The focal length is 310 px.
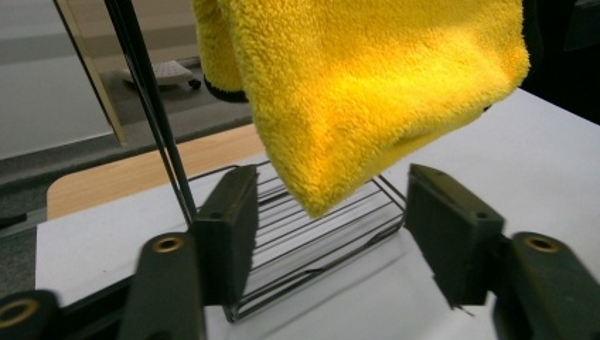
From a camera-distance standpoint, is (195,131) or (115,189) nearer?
(115,189)

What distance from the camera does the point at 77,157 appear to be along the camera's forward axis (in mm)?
1256

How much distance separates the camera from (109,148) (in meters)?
1.316

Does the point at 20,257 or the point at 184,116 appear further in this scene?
the point at 184,116

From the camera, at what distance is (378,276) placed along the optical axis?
11.70 inches

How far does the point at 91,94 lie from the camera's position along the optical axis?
116.2cm

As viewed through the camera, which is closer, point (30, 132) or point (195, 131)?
point (30, 132)

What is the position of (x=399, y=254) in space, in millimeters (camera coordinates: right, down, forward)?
(103, 87, 317)

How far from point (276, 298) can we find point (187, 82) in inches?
68.96

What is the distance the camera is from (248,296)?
27.7cm

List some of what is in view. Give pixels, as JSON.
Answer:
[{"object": "towel", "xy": [368, 91]}]

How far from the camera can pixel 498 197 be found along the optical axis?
0.386 m

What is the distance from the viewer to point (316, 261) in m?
0.306

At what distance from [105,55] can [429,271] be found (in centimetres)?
131.6

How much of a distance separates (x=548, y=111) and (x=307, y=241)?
1.752ft

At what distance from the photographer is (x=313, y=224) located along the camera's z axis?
0.339 meters

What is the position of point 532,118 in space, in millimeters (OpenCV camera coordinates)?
(407, -91, 534)

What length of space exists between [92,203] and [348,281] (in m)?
0.311
